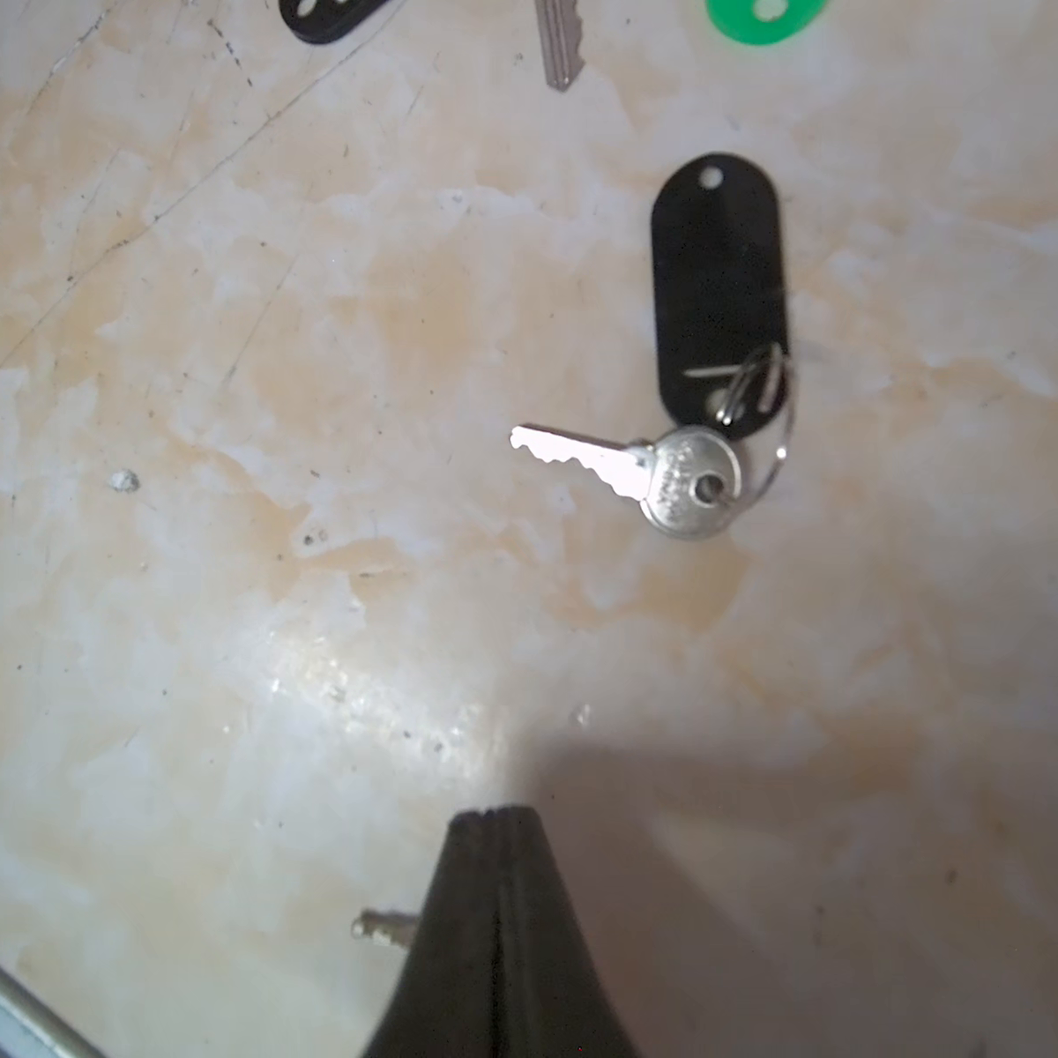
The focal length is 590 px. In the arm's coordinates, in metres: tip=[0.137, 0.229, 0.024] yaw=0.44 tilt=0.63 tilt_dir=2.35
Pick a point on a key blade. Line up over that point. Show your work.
Key blade: at (384, 926)
Where the gripper would land: (513, 821)
Error right in the picture ≈ -0.025 m
Error up in the picture ≈ -0.020 m
Picture right, in the arm's axes = (cos(yaw), sin(yaw)) = (cos(0.44), sin(0.44)) = (0.905, 0.426)
Picture up, in the arm's axes = (-sin(yaw), cos(yaw)) = (-0.426, 0.905)
Move = error right × picture right + error up × picture up = -0.025 × (0.905, 0.426) + (-0.020) × (-0.426, 0.905) = (-0.014, -0.029) m
Goal = tip + move = (0.137, 0.229) + (-0.014, -0.029) = (0.123, 0.200) m
Length of the move = √((-0.014)² + (-0.029)²) = 0.032 m
Lined up before moving (within 0.02 m)? 0.032 ≥ 0.02, so no
